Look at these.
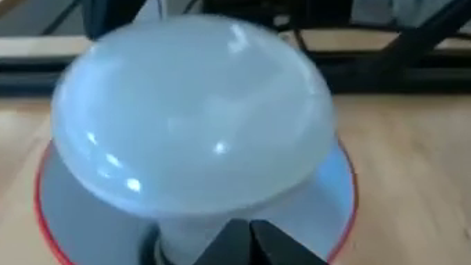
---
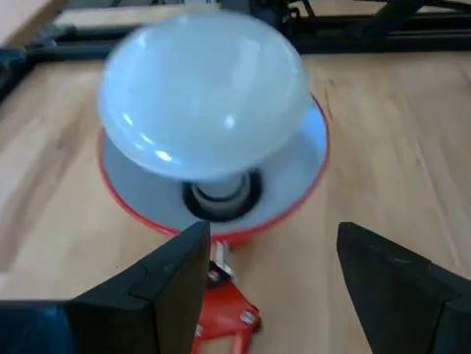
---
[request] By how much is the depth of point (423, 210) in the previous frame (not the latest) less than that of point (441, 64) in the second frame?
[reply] 6.4 cm
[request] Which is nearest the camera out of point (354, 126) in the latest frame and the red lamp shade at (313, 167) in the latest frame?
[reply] the red lamp shade at (313, 167) in the latest frame
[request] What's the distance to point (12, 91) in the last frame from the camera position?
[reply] 46.7 cm
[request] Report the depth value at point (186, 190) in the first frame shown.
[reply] 10.4 cm
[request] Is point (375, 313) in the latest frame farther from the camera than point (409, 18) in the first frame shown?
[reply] no
